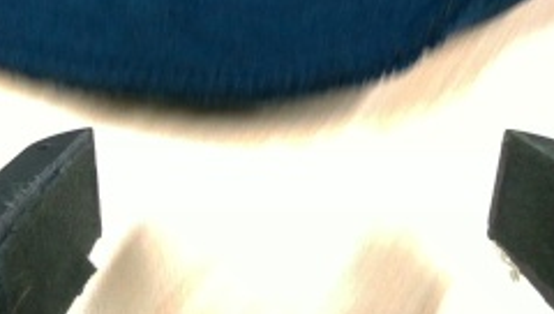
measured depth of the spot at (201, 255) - 11.6 cm
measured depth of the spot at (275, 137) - 13.0 cm
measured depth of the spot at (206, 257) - 11.6 cm
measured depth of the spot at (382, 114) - 13.6 cm
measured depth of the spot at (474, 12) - 12.2 cm
